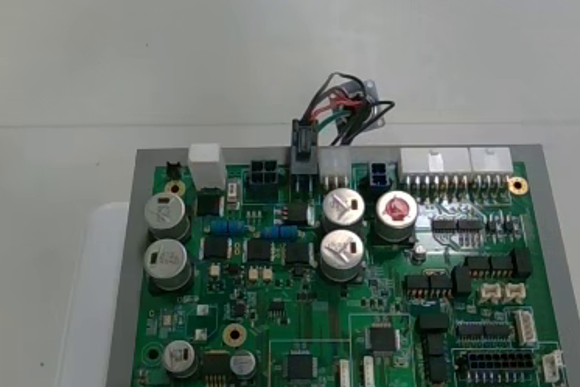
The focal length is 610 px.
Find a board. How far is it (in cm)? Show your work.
Pixel: (448, 350)
Endpoints: (137, 324), (557, 329)
Span in pixels = √((557 − 137)² + (329 − 324)²) = 420 px
Actual span ≈ 17.3 cm
Depth = focal length × actual span ÷ span in pixels = 610 × 17.3 ÷ 420 = 25.1 cm
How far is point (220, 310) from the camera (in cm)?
25.8
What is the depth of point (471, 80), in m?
0.49
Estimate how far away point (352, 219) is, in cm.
25.7
